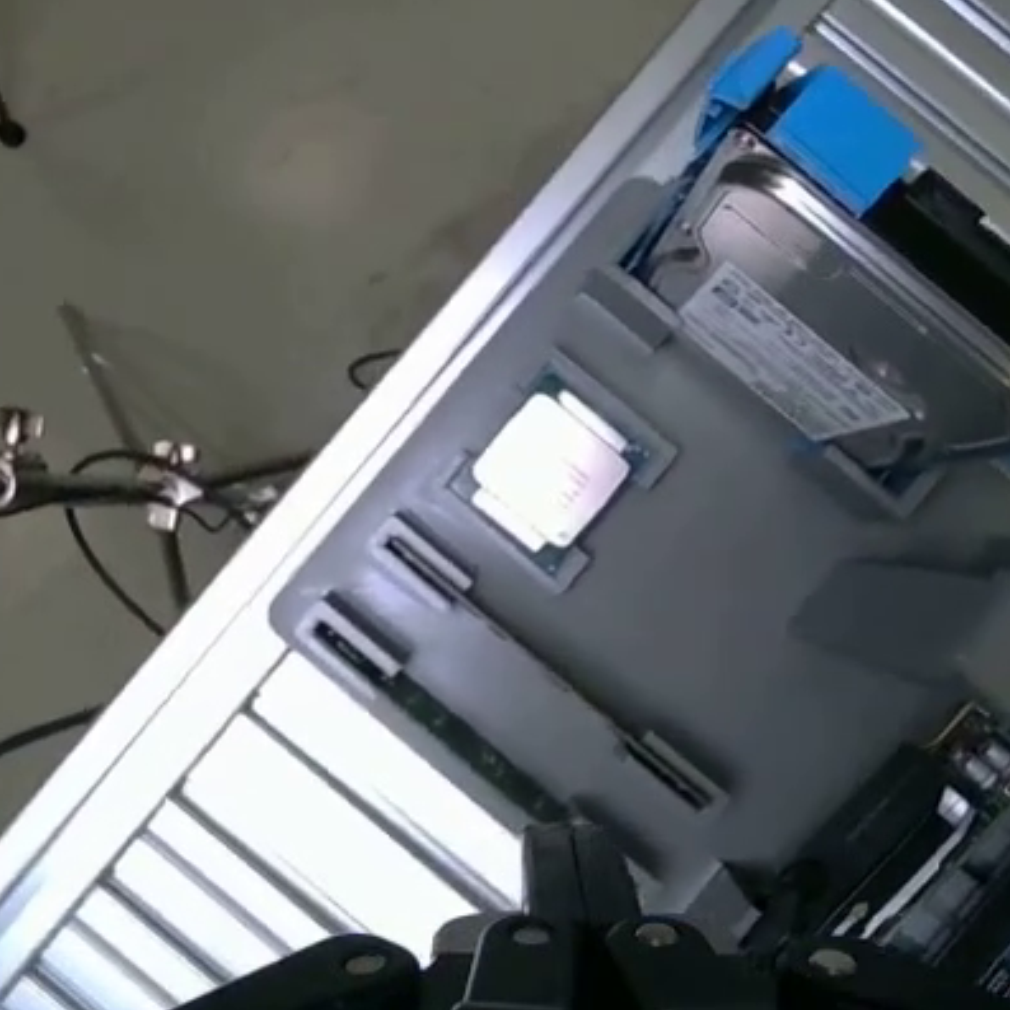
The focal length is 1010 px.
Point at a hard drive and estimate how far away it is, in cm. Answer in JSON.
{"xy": [782, 283], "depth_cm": 24.4}
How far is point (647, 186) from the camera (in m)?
0.356
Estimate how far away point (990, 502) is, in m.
0.351
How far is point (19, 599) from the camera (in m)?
1.214
